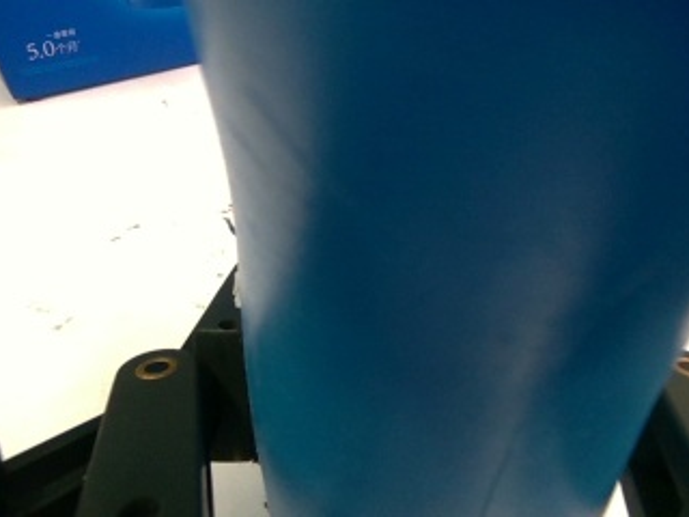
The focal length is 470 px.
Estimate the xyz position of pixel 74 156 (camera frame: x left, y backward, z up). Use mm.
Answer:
(160, -277, 61)

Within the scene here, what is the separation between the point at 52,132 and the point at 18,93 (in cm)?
5.6

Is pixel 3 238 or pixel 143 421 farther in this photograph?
pixel 3 238

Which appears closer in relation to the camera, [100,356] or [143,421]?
[143,421]

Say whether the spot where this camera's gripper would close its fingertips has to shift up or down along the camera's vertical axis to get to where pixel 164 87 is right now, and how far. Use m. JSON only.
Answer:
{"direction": "up", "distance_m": 0.135}

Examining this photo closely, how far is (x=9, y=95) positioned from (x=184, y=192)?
20.1 cm

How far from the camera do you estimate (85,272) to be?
0.668 feet

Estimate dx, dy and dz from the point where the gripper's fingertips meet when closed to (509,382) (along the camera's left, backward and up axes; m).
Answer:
(-0.008, 0.061, -0.007)

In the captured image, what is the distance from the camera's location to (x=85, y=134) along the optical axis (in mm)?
296

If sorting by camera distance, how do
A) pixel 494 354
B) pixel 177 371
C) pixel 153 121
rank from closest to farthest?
pixel 494 354 < pixel 177 371 < pixel 153 121

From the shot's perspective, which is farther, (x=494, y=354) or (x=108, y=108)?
(x=108, y=108)

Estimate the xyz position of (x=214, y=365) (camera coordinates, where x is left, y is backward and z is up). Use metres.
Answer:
(0.022, -0.081, -0.018)

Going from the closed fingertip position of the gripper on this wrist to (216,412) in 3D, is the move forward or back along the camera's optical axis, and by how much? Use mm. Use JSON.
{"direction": "back", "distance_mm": 31}

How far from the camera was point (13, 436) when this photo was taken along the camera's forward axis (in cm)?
14.8

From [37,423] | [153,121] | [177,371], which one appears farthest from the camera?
[153,121]

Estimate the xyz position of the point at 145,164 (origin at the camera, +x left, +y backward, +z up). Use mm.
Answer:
(115, -269, 54)

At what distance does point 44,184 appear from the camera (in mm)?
255

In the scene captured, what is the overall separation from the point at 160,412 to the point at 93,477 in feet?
0.04

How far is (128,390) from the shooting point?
0.07m

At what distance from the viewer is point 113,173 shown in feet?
0.86

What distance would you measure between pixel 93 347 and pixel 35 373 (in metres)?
0.02

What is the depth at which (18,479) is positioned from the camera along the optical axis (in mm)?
64

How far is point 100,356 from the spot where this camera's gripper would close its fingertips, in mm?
119

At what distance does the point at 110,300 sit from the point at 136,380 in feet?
0.44

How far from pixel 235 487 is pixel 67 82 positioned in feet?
1.06

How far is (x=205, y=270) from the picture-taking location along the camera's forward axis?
0.674 feet

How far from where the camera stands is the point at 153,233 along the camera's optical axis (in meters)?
0.22
